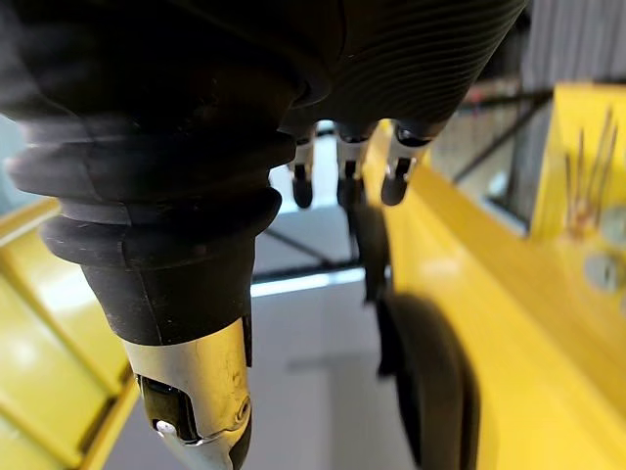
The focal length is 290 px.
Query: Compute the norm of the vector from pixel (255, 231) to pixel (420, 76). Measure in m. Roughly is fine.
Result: 0.07 meters or so.
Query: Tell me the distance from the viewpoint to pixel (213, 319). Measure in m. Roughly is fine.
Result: The depth is 0.07 meters.
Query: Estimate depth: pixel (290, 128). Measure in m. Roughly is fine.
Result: Maybe 0.12 meters.
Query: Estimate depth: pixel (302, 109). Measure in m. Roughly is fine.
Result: 0.10 meters.
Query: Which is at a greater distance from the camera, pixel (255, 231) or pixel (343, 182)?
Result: Pixel (343, 182) is deeper.
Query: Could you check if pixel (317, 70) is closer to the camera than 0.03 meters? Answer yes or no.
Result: No
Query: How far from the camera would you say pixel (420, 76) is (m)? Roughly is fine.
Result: Maybe 0.09 meters.
